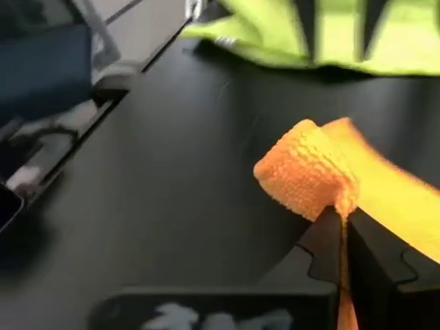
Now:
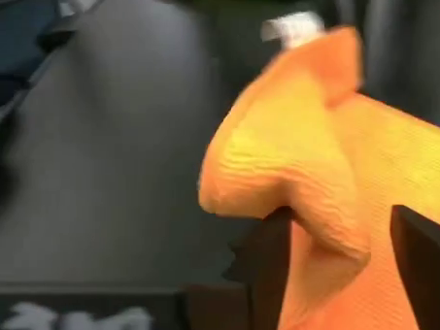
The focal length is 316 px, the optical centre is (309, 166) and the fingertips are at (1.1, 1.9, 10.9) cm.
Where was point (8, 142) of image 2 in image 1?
[50, 200]
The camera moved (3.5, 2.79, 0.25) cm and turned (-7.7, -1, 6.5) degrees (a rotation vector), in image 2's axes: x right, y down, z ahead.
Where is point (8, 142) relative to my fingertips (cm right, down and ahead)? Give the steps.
Same point in image 1: (50, 200)
Lens distortion: small
Without the rotation = (50, 200) rotated by (7.7, 1, -6.5) degrees = (65, 185)
Parallax in x = 65 - 8 = 57 px
Pixels from centre = 65 - 309 = -244 px
Depth = (focal length * move right - pixels from centre * move ahead) / parallax = (316 * 3.5 - (-244) * 0.25) / 57 = (1106 - (-61)) / 57 = 1167 / 57 = 20.5 cm
Right of the camera ≈ -19.8 cm
Down from the camera ≈ -1.6 cm
Offset = (right, down, depth) - fingertips = (-19.8, -1.6, 20.5) - (1.1, 1.9, 10.9) = (-20.9, -3.5, 9.6) cm
Between the fingers? no
